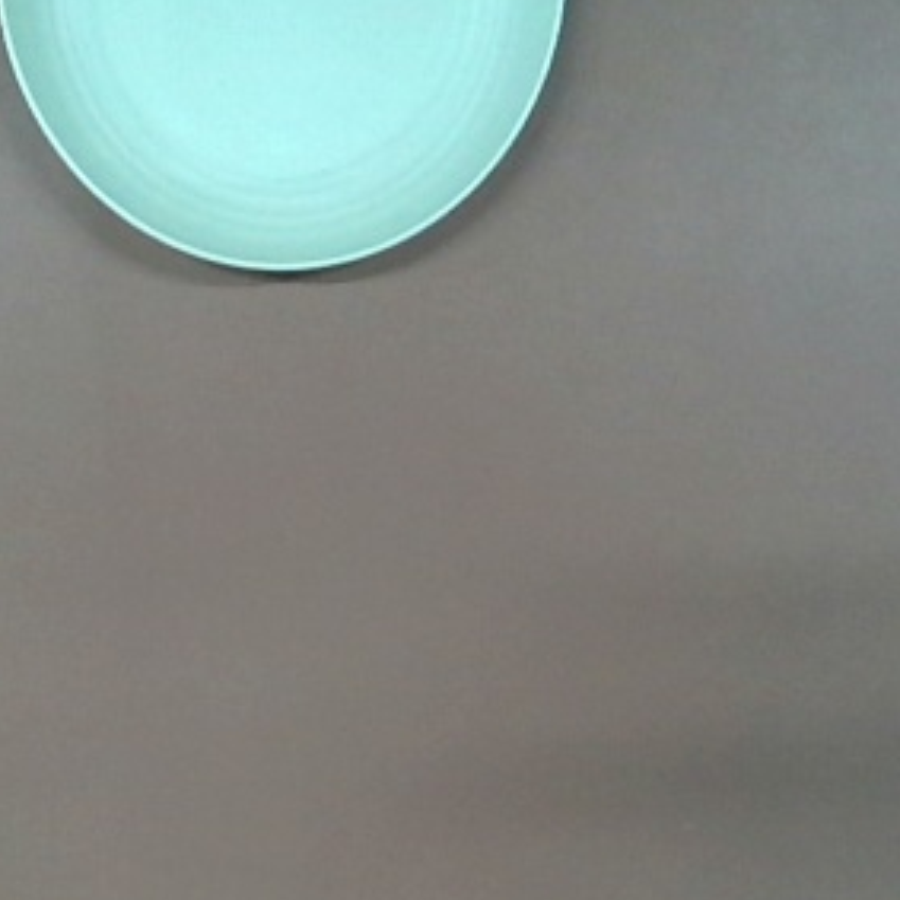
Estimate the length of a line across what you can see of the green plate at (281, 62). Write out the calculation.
True span ≈ 21.5 cm
Opposite edges: (14, 69), (548, 69)
Apparent span = 548 - 14 = 534 px
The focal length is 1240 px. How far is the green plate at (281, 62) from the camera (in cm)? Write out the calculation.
Depth = focal length · true span / apparent span = 1240 · 21.5 / 534 = 49.9 cm
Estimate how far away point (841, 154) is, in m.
0.522
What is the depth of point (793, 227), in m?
0.530
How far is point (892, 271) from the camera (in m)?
0.535
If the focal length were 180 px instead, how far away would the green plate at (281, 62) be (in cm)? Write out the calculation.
Depth = focal length · true span / apparent span = 180 · 21.5 / 534 = 7.2 cm
